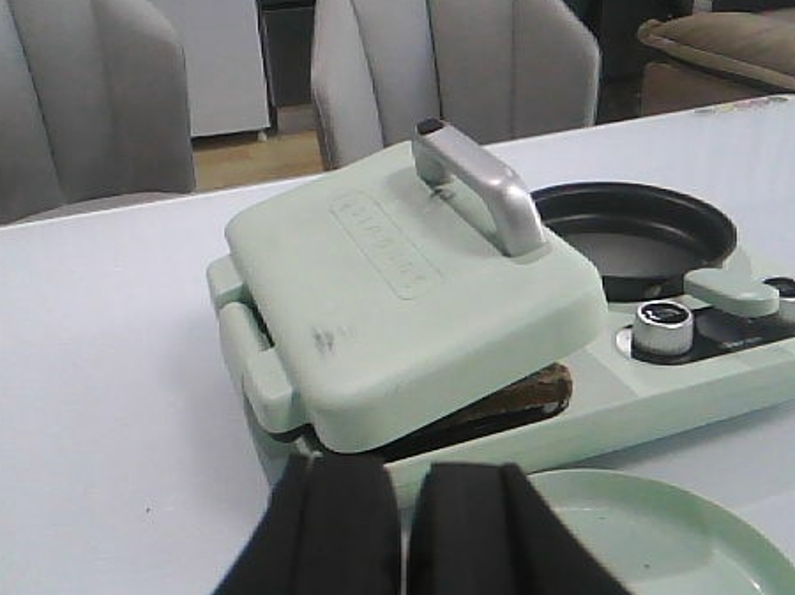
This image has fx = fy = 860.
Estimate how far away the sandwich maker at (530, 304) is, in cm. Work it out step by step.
Physical size ≈ 17.5 cm
Edges: (487, 150), (575, 459)
Size in pixels = √((575 - 487)² + (459 - 150)²) = 321 px
Distance from the camera = focal length × physical size / size in pixels = 860 × 17.5 / 321 = 46.9 cm
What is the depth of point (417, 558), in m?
0.100
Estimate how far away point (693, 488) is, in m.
0.490
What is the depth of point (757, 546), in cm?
42.2
